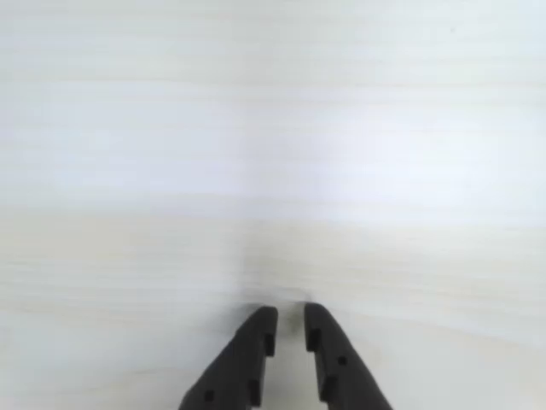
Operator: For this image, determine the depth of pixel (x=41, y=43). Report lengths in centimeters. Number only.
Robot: 13.1
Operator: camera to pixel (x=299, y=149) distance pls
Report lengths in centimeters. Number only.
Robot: 12.3
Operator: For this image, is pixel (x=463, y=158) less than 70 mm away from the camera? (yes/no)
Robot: no
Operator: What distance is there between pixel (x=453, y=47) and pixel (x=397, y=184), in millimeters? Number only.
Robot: 58
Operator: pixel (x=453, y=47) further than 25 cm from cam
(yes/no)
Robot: no
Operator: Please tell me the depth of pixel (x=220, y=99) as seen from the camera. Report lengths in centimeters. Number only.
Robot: 12.5
